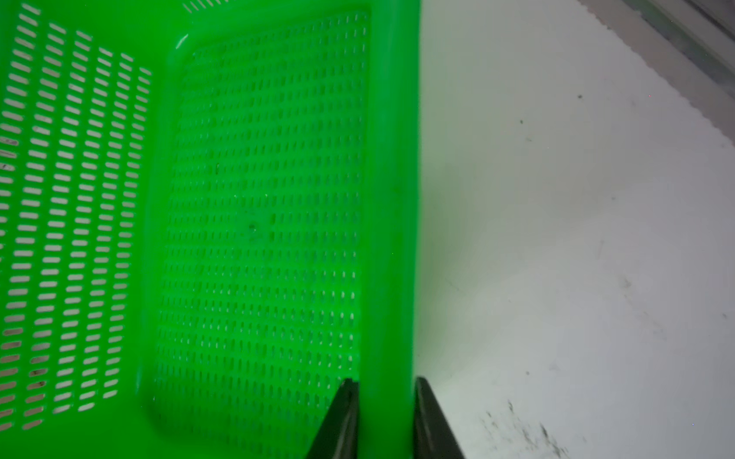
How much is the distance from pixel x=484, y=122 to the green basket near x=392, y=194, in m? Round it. About 0.12 metres.
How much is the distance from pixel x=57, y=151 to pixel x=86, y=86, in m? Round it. About 0.04 metres.
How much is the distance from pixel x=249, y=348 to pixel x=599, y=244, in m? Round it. About 0.21 metres.
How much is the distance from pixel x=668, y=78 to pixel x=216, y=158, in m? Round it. About 0.28 metres.
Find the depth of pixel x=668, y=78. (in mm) About 138 millimetres.
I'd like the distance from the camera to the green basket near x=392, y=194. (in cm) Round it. About 7 centimetres.
